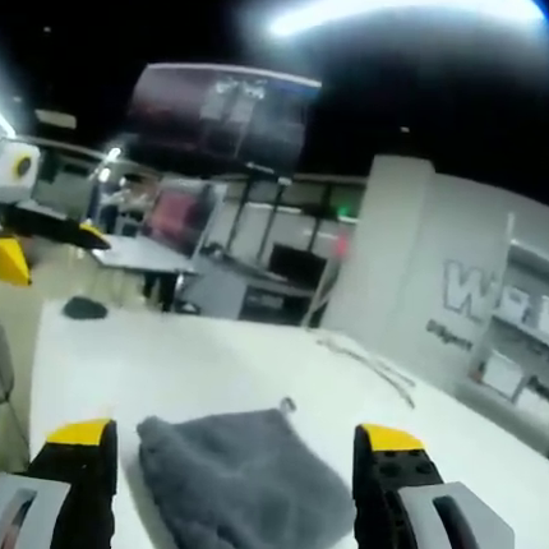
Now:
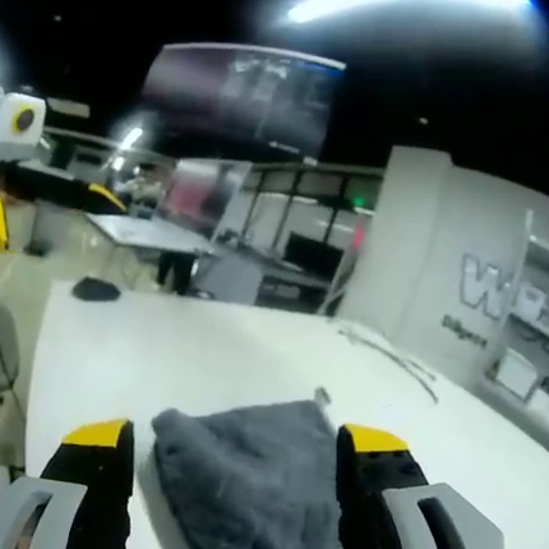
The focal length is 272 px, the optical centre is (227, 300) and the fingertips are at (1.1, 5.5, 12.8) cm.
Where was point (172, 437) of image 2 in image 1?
[154, 440]
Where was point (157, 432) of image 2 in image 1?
[141, 436]
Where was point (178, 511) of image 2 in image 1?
[159, 501]
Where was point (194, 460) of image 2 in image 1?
[172, 458]
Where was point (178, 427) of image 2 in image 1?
[159, 432]
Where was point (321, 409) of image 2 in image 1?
[285, 416]
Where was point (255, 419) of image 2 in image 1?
[226, 425]
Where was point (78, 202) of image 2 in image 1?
[69, 237]
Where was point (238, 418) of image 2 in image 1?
[211, 424]
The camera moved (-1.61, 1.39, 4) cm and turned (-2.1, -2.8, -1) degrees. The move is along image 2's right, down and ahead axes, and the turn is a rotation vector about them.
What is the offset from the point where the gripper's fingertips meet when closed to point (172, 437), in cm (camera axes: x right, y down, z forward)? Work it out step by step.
Match in image 1: (154, 440)
Lens distortion: too large to triangulate
Depth: about 18.0 cm
Right of the camera: about -4.1 cm
Down from the camera: about 10.1 cm
From the fingertips = (right, down, depth) - fingertips = (-4.1, 10.1, 18.0) - (1.1, 5.5, 12.8) = (-5.2, 4.6, 5.2) cm
Between the fingers? no
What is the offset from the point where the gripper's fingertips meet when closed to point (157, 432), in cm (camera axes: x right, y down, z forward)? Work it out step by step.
Match in image 1: (141, 436)
Lens distortion: too large to triangulate
Depth: about 18.9 cm
Right of the camera: about -5.4 cm
Down from the camera: about 10.2 cm
From the fingertips = (right, down, depth) - fingertips = (-5.4, 10.2, 18.9) - (1.1, 5.5, 12.8) = (-6.5, 4.7, 6.1) cm
Between the fingers? no
